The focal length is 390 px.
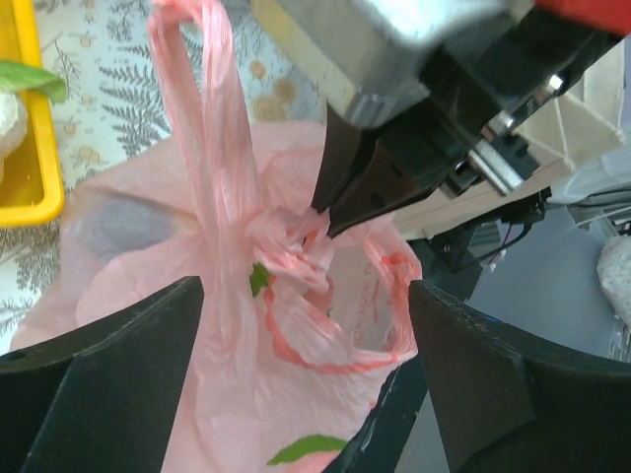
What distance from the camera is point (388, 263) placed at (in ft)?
0.84

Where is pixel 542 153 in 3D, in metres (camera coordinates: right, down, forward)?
(0.164, -0.061, 0.268)

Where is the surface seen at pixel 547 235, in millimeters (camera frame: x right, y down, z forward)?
(437, -9, 697)

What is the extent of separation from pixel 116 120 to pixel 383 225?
267 mm

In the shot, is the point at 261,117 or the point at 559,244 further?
the point at 559,244

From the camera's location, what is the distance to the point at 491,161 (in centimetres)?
11.7

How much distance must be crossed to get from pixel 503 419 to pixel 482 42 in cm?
7.3

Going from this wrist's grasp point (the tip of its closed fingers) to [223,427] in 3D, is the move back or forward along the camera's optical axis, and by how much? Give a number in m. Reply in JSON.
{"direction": "forward", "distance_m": 0.022}

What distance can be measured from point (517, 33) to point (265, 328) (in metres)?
0.14

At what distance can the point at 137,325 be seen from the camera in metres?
0.10

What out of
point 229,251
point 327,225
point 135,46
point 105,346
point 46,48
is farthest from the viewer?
point 135,46

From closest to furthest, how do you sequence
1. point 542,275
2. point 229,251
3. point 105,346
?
point 105,346
point 229,251
point 542,275

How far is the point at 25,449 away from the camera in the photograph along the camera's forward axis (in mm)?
62

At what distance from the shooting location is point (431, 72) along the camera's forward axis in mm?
69

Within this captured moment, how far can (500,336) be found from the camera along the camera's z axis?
0.09 meters

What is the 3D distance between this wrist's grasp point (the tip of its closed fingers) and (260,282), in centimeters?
2.0

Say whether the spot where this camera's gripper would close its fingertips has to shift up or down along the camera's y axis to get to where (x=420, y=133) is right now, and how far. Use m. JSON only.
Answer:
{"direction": "up", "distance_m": 0.051}

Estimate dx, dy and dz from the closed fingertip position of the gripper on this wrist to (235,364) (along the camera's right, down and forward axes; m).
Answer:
(-0.029, 0.034, 0.012)

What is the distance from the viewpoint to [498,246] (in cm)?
59.8

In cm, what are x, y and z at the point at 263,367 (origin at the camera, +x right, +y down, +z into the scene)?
(-2.1, 6.1, 18.5)

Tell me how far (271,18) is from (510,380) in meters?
0.09

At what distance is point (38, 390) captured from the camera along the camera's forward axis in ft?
0.20

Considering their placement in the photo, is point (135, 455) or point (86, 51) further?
point (86, 51)

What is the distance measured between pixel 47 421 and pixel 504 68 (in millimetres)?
97

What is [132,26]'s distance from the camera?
378 mm

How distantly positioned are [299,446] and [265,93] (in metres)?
0.37
